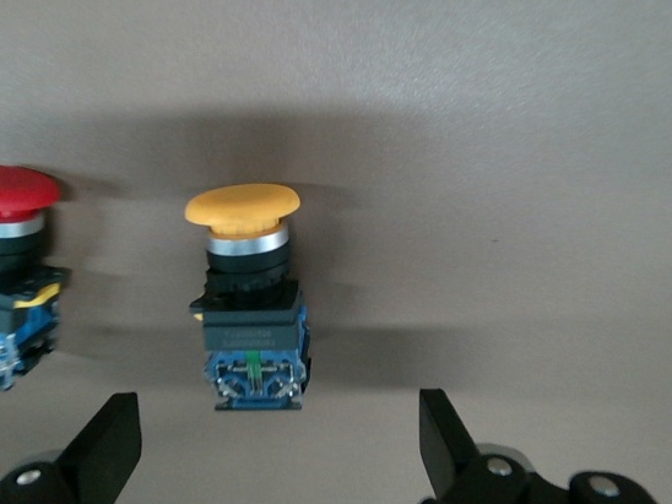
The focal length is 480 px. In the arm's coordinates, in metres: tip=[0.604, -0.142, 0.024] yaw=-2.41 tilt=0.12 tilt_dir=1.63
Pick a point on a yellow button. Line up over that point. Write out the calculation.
Yellow button: pixel (247, 298)
Where the gripper would land: (283, 383)
Gap right in the image ~ -0.013 m
Gap up in the image ~ 0.032 m
Image right, in the arm's axes = (cos(yaw), sin(yaw)) = (cos(-2.41), sin(-2.41)) = (-0.744, -0.668)
Image up, in the arm's axes = (-sin(yaw), cos(yaw)) = (0.668, -0.744)
Move = gap right * image right + gap up * image up = -0.013 * (-0.744, -0.668) + 0.032 * (0.668, -0.744) = (0.031, -0.015) m
Target = tip + move = (0.604, -0.142) + (0.031, -0.015) = (0.635, -0.157) m
Length of the move = sqrt(0.031**2 + (-0.015)**2) = 0.034 m
Already lined up (within 0.02 m)? 0.034 >= 0.02, so no
